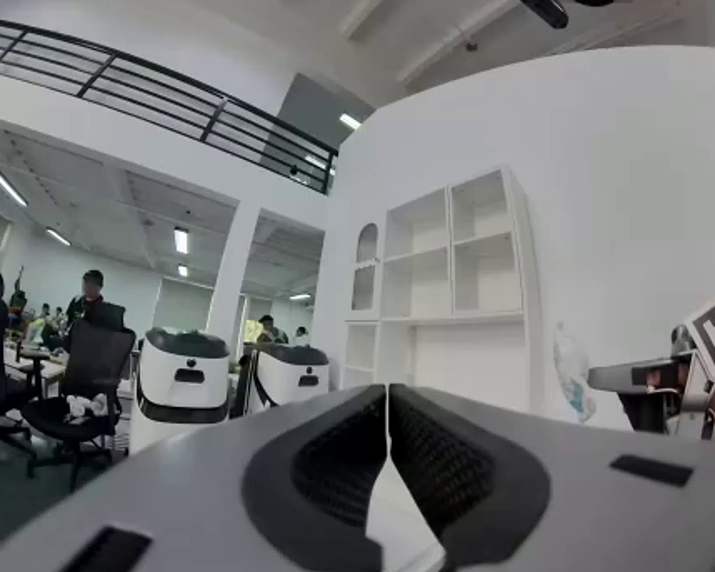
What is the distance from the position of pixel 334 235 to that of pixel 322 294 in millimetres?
607

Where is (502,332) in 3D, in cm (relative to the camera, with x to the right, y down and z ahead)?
(65.0, 22.3, 102.7)

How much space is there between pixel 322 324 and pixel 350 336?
967mm

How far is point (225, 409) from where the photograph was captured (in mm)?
1429

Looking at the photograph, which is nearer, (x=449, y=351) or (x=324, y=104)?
(x=449, y=351)

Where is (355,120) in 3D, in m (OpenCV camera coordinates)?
(-0.079, -3.075, 4.127)

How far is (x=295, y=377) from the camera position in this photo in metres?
1.686

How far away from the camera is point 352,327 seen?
4.799 ft

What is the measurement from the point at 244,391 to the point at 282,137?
2735 millimetres

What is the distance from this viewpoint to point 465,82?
1.441 meters

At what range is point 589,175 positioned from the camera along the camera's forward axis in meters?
0.767

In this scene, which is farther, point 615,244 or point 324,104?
point 324,104

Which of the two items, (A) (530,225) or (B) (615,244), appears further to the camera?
(A) (530,225)

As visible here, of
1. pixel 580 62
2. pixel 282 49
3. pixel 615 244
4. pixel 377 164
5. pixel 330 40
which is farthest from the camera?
pixel 330 40

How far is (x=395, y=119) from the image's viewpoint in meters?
2.100

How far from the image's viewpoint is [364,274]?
143.2cm

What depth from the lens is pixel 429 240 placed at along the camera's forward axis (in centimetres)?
142.9

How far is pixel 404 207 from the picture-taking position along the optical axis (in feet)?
4.381

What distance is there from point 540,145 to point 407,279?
103.2cm

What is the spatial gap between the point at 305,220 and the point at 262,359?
1.523 metres

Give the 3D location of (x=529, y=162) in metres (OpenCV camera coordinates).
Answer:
(0.867, -0.619, 1.013)

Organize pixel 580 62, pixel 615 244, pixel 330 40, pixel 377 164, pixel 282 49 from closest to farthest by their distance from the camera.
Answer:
pixel 615 244
pixel 580 62
pixel 377 164
pixel 282 49
pixel 330 40

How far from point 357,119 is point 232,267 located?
354.1 cm
